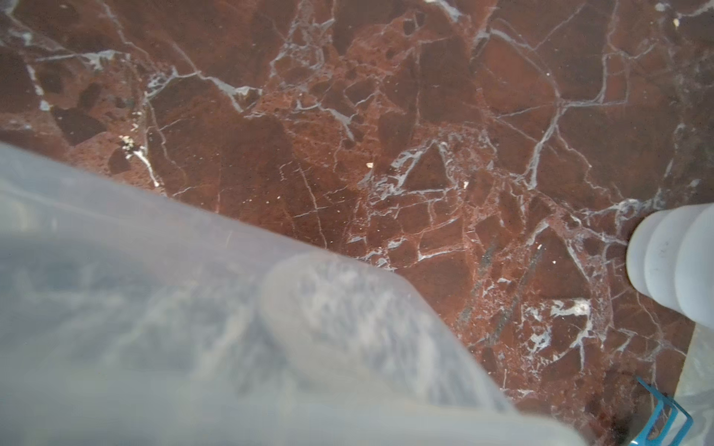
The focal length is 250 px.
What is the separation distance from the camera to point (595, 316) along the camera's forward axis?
27.6 cm

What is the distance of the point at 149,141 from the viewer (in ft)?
0.604

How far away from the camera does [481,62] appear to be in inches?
8.81

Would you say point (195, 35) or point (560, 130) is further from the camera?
point (560, 130)

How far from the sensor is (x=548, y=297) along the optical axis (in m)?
0.262

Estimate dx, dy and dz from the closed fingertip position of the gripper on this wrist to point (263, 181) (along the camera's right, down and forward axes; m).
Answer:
(-0.069, -0.082, 0.106)

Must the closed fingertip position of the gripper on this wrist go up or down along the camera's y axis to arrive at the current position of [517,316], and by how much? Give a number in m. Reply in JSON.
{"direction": "down", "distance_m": 0.038}

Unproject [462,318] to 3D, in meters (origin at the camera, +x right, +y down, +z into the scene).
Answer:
(0.112, 0.086, 0.245)

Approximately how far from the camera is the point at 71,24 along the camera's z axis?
0.556 ft

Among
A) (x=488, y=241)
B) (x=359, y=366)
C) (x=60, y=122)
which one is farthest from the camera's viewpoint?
(x=488, y=241)

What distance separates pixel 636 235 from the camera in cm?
26.8

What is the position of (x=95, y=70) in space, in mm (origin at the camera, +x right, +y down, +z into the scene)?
(-176, -100, 174)

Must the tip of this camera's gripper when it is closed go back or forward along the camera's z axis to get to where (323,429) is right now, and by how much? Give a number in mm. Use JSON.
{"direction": "back", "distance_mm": 33}

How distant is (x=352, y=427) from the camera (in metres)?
0.093

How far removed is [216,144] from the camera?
192mm

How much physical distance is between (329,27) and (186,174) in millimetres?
154

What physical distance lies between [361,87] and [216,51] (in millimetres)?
112

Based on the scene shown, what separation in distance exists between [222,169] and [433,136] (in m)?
0.178

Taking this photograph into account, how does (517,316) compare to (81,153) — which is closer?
(81,153)

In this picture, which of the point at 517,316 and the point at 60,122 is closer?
the point at 60,122

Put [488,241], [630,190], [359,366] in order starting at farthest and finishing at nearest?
[630,190]
[488,241]
[359,366]

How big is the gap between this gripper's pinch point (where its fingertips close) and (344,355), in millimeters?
23

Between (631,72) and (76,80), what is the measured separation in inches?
19.00

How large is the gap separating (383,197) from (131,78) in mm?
204

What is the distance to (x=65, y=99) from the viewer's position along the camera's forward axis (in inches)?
6.79

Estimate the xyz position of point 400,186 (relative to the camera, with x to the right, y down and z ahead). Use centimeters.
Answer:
(4.5, -3.1, 22.1)

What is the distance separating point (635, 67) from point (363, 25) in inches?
11.15
